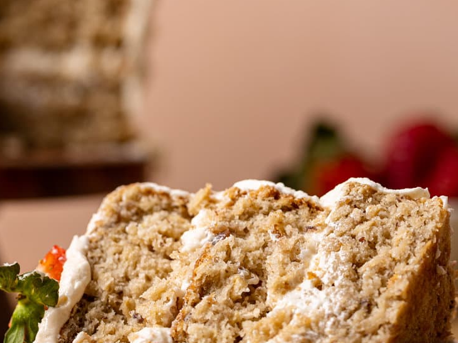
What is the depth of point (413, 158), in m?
1.281
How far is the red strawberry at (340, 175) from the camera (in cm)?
124.3
